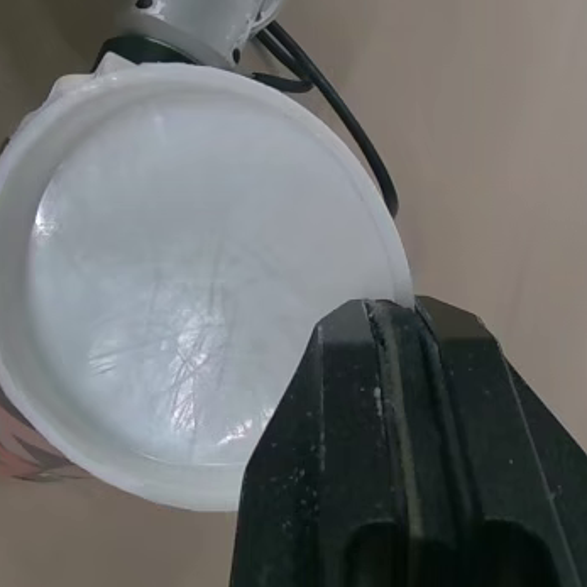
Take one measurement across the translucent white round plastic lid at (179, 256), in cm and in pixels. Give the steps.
Physical size ≈ 6.3 cm
Edge pixels: (33, 425), (305, 111)
Size in pixels = √((305 − 33)² + (425 − 111)²) = 415 px
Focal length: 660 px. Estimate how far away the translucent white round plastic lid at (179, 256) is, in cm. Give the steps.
Depth = focal length × physical size / size in pixels = 660 × 6.3 / 415 = 10.0 cm
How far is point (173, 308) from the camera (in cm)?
10.8
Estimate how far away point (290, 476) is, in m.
0.063
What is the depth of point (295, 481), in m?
0.062
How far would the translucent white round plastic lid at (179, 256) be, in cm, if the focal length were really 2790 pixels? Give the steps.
Depth = focal length × physical size / size in pixels = 2790 × 6.3 / 415 = 42.4 cm
